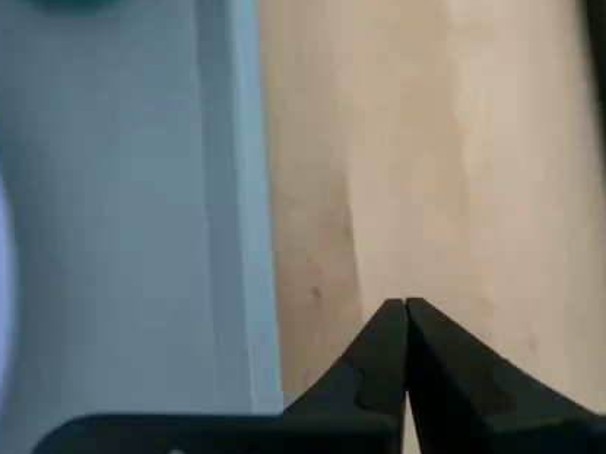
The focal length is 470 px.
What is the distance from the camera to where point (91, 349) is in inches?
6.61

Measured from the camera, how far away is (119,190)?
176mm

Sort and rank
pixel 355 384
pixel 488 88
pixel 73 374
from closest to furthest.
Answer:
pixel 355 384
pixel 73 374
pixel 488 88

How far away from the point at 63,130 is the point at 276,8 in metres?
0.092

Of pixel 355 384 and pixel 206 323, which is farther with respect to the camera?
pixel 206 323

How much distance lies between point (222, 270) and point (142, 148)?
53 mm

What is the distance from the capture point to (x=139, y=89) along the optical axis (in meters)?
0.182

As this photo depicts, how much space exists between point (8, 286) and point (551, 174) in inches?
7.91

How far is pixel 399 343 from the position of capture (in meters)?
0.078

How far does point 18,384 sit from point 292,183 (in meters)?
0.114

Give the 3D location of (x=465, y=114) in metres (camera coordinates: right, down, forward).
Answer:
(0.067, -0.046, 0.189)

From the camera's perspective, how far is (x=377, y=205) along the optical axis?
0.595 ft

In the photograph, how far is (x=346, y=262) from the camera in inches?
6.98

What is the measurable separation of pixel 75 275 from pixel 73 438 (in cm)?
14.6

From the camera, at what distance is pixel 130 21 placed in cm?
18.5

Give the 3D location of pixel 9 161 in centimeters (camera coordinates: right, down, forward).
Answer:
(-10.0, -2.3, 17.4)

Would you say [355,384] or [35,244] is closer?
[355,384]

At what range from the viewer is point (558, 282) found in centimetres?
18.3

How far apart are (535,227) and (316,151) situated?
9.5 centimetres

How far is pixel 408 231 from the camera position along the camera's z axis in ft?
0.593

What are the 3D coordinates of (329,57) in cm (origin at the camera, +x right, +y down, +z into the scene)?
(1.1, -6.7, 18.8)

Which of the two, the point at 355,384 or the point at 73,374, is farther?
the point at 73,374

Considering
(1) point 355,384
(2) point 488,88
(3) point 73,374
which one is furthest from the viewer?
(2) point 488,88
